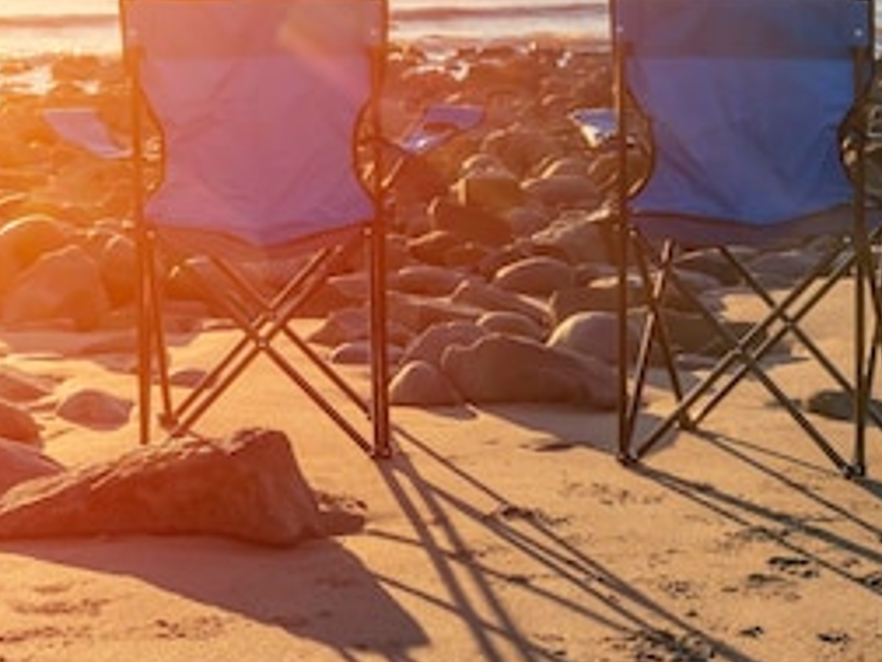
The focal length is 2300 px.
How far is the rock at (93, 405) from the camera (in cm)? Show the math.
Endpoints: (58, 398), (130, 418)
Physical span ≈ 21.1 cm
Span in pixels = √((130 - 58)² + (418 - 398)²) = 75 px
Distance = focal length × physical span / span in pixels = 2300 × 21.1 / 75 = 647.1 cm
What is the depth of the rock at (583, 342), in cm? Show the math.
Endpoints: (546, 339), (618, 339)
Physical span ≈ 23.1 cm
Span in pixels = 618 - 546 = 72 px
Distance = focal length × physical span / span in pixels = 2300 × 23.1 / 72 = 737.9 cm
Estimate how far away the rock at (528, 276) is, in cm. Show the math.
Endpoints: (494, 276), (575, 276)
Physical span ≈ 30.9 cm
Span in pixels = 575 - 494 = 81 px
Distance = focal length × physical span / span in pixels = 2300 × 30.9 / 81 = 877.4 cm
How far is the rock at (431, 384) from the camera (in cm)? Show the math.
Endpoints: (389, 392), (459, 392)
Physical span ≈ 20.5 cm
Span in pixels = 459 - 389 = 70 px
Distance = focal length × physical span / span in pixels = 2300 × 20.5 / 70 = 673.6 cm
